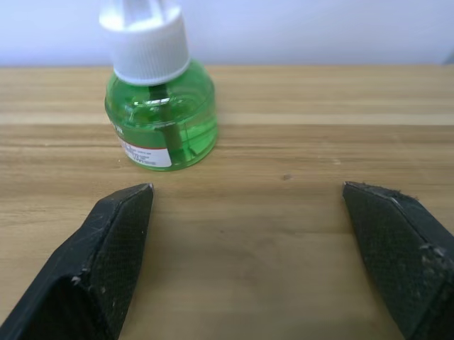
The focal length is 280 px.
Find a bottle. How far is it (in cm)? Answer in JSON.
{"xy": [161, 106], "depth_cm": 9.5}
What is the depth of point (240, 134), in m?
0.133
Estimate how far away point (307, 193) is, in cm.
11.0
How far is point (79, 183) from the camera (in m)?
0.115
